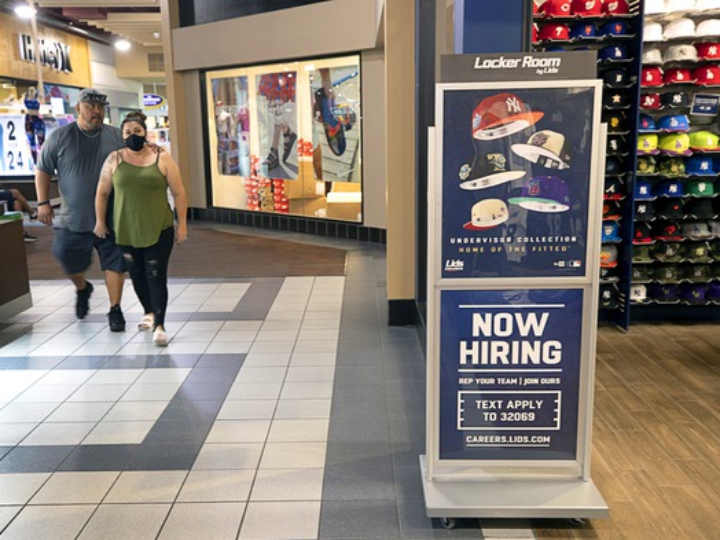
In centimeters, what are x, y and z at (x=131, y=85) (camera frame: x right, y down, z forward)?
(-776, -624, 2339)

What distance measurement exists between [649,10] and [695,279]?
199 centimetres

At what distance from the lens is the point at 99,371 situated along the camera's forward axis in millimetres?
4262

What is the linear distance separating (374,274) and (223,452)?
416 cm

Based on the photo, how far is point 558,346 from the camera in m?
2.50

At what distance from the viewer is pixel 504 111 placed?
92.2 inches

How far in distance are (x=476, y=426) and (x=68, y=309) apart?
4315 mm

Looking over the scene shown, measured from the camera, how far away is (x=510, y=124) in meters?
2.35

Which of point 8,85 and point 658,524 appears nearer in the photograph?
point 658,524

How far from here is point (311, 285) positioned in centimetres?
670

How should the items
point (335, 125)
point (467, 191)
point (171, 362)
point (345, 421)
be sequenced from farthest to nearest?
point (335, 125)
point (171, 362)
point (345, 421)
point (467, 191)

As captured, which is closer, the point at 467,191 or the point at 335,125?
the point at 467,191

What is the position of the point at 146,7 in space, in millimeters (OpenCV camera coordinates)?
(-4345, -5337, 14031)

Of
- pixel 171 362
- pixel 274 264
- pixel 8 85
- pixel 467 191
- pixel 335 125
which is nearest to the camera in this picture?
pixel 467 191

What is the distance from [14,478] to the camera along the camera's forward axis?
2926 mm

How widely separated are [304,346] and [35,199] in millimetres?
8318

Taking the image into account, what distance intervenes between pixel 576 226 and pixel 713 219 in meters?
3.39

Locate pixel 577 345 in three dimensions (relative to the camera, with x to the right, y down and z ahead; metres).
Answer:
(0.79, 0.27, 2.50)

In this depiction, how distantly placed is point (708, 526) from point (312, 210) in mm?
8043

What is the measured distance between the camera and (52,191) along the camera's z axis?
1216cm

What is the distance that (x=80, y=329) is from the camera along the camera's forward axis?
522 centimetres

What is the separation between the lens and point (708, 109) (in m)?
5.09

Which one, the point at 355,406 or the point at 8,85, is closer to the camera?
the point at 355,406
